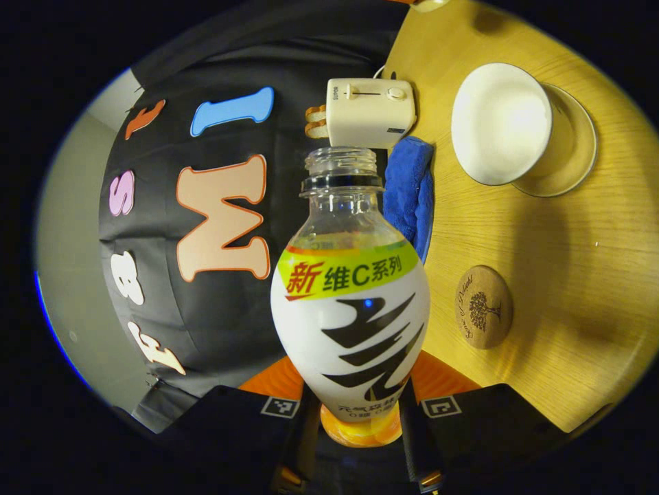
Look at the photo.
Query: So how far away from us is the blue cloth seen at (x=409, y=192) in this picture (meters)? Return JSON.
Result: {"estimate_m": 0.371}
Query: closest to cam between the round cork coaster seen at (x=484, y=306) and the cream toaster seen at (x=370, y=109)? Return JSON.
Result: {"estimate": "round cork coaster"}
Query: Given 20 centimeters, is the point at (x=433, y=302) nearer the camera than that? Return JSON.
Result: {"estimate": false}
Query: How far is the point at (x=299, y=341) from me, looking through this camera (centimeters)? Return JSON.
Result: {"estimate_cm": 7.0}
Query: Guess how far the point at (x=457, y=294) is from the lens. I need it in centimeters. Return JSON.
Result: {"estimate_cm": 26.2}
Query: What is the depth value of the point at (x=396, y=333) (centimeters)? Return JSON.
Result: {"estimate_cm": 6.6}
